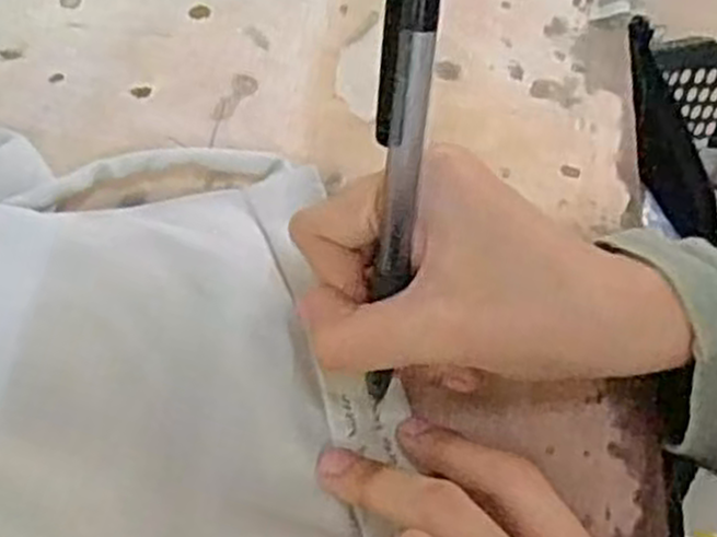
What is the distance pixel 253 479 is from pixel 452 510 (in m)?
0.06

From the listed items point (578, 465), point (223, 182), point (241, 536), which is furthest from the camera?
point (223, 182)

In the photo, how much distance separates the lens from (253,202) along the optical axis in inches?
12.45

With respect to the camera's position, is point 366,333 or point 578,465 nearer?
point 366,333

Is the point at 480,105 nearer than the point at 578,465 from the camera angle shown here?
No

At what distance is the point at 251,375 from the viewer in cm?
27.0

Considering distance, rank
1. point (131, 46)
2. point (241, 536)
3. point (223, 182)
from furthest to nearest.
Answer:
point (131, 46)
point (223, 182)
point (241, 536)

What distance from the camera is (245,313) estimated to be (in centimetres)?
27.7

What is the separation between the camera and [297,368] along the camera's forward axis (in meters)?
0.28

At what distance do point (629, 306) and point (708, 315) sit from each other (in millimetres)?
25

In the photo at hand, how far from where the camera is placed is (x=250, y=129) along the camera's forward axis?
0.34 metres

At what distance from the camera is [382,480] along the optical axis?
0.803 feet

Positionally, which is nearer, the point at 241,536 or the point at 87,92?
the point at 241,536

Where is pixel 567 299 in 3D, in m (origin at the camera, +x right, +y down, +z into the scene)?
(0.060, 0.009, 0.256)

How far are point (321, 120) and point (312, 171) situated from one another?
0.04m

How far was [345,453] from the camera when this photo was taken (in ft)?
0.87

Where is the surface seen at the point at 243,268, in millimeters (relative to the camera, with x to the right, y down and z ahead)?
(-38, 0, 287)

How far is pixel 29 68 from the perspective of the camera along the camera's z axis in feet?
1.14

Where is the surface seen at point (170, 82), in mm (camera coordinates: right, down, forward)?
(-78, -76, 352)

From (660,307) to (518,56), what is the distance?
163 mm

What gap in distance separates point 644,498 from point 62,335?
7.30 inches

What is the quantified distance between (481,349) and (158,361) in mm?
96

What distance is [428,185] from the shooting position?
25.0 centimetres
